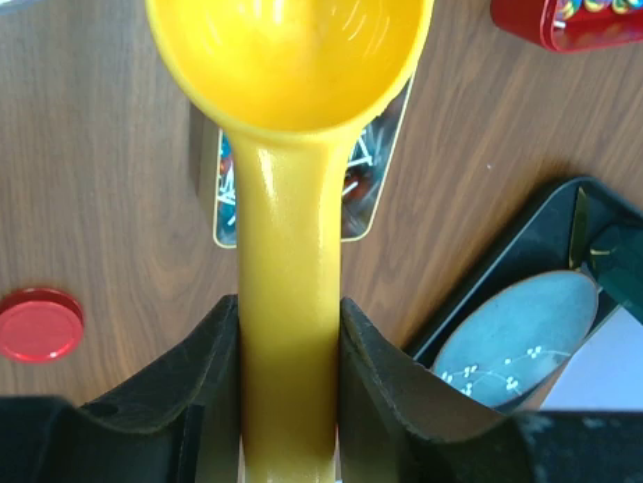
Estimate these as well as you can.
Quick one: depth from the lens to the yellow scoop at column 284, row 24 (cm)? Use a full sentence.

Looking through the camera, the yellow scoop at column 284, row 24 is about 12.2 cm away.

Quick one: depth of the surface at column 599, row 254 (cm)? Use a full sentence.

From the lens, the surface at column 599, row 254 is about 58.6 cm away.

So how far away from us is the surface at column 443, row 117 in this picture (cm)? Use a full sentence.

The estimated depth of the surface at column 443, row 117 from the camera is 42.6 cm.

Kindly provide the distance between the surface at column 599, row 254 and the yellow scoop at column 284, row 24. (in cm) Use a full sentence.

The surface at column 599, row 254 and the yellow scoop at column 284, row 24 are 55.5 cm apart.

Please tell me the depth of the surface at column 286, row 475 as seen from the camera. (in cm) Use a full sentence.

Looking through the camera, the surface at column 286, row 475 is about 12.0 cm away.

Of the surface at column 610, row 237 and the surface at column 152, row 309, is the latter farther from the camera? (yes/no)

No.

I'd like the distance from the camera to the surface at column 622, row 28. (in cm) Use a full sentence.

Along the camera's viewing axis, the surface at column 622, row 28 is 39.7 cm out.

